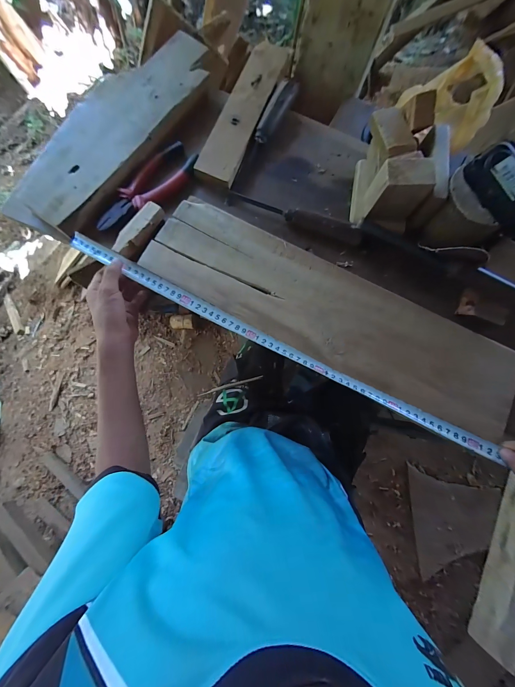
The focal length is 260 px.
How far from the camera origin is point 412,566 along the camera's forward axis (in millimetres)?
977

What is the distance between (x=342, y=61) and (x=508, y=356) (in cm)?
66.2

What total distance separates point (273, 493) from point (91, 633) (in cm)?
16.5

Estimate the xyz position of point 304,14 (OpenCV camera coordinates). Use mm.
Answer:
(91, -639, 520)

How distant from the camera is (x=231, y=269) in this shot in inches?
14.73

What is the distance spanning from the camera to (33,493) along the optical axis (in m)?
1.03

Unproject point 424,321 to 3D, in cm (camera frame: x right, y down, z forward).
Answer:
(23.4, -3.0, 36.6)

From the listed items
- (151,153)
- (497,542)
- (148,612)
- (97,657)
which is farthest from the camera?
(151,153)

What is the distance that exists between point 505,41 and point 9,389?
3.21 meters

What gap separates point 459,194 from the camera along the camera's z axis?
1.178ft

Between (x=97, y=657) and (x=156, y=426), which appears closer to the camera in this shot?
(x=97, y=657)

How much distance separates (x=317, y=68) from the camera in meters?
0.59

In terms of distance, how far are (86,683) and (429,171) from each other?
1.738 ft

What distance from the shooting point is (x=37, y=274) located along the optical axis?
1.51 m

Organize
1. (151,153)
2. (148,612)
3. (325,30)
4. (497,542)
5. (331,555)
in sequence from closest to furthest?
(148,612) → (331,555) → (497,542) → (151,153) → (325,30)

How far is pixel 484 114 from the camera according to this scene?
0.45 metres

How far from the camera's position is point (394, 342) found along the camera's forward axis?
36.5cm

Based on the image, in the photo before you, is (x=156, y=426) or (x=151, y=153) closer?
(x=151, y=153)

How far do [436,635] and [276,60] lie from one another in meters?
1.75

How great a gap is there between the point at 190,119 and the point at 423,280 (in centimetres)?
45.4

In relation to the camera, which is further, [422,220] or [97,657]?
[422,220]

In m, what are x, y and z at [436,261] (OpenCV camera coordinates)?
(0.257, -0.117, 0.375)

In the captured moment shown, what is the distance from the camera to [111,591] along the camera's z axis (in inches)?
6.20
